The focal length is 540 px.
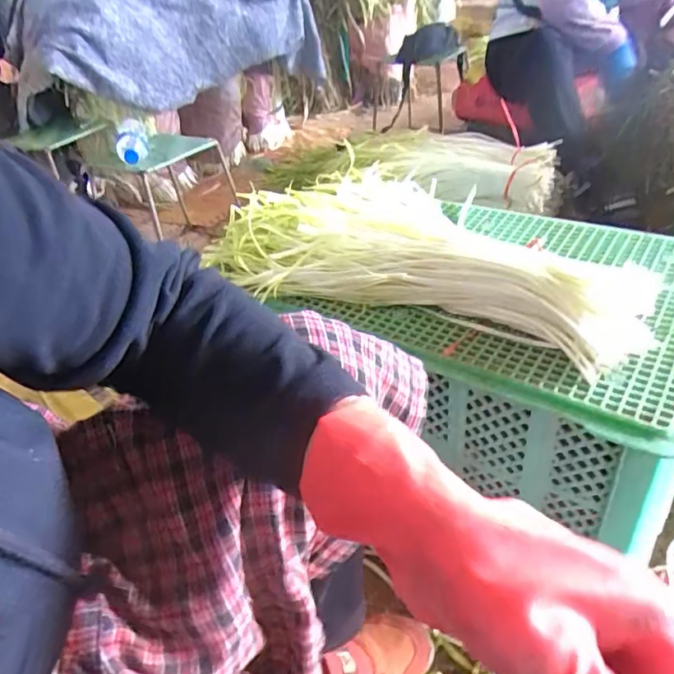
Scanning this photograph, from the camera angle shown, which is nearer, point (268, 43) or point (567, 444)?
point (567, 444)

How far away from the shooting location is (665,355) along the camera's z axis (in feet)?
1.806

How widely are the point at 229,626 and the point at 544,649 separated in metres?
0.224

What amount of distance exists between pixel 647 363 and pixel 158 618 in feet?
1.606

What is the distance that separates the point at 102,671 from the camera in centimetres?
31.0

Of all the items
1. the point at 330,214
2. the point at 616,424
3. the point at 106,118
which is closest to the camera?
the point at 616,424

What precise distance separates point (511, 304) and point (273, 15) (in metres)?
1.991

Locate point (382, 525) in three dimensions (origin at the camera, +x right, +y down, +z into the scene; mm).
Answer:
(17, 71, 204)

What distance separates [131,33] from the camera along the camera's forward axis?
163.3cm

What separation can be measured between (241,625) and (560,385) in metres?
0.366

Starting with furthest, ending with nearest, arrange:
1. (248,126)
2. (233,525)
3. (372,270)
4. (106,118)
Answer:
(248,126) > (106,118) > (372,270) > (233,525)

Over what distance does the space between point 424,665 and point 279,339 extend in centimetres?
48.1

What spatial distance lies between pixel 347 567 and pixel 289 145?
2.183 m

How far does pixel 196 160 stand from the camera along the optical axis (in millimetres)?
2103

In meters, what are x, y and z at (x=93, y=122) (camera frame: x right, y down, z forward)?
(-0.798, -0.704, 1.764)

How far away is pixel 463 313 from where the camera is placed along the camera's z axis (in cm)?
63.3

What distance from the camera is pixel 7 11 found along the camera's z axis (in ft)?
5.425

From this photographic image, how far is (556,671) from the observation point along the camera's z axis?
0.515ft

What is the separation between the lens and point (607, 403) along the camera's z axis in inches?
19.95

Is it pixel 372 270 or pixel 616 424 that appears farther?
pixel 372 270

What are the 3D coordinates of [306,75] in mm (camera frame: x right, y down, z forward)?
(-141, -1234, 2541)

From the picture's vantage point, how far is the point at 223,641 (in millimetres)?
324

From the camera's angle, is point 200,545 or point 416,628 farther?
point 416,628
